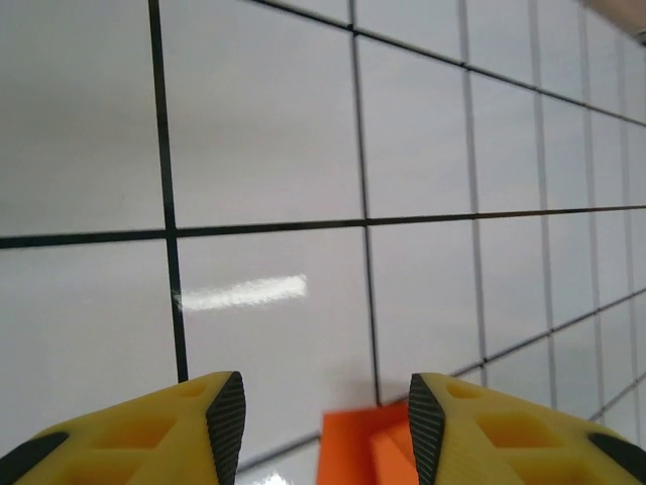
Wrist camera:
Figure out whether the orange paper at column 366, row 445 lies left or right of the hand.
For alignment with the orange paper at column 366, row 445, the direction of travel is right.
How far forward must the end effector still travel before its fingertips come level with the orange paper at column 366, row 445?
The approach depth from the fingertips to the orange paper at column 366, row 445 is about 6 centimetres.
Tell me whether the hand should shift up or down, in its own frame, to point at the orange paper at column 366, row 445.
To aim directly at the orange paper at column 366, row 445, the end effector must shift, in its own frame, down.
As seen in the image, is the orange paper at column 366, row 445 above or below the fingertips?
In the image, the orange paper at column 366, row 445 is below the fingertips.
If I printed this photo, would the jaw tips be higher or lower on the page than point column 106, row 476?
The jaw tips are higher in the photo.
